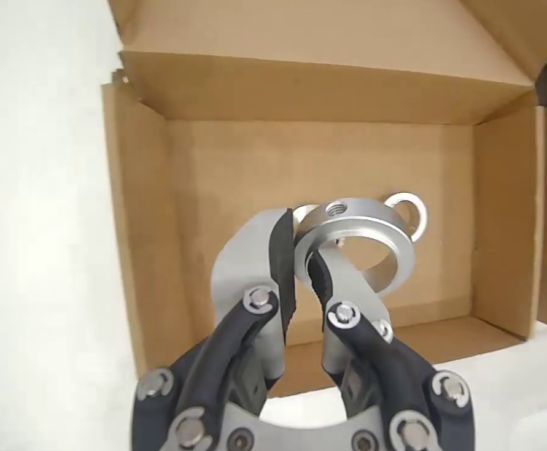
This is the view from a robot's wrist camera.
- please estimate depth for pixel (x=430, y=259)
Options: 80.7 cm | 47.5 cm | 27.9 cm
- 27.9 cm
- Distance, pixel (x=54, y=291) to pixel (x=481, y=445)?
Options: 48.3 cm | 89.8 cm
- 48.3 cm
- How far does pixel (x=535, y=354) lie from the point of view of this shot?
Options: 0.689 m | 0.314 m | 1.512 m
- 0.314 m
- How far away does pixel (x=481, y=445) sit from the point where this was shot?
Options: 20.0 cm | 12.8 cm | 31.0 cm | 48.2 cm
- 31.0 cm
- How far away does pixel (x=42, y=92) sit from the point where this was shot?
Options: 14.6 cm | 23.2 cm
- 23.2 cm
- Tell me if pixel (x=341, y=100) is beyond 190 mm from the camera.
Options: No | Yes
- Yes
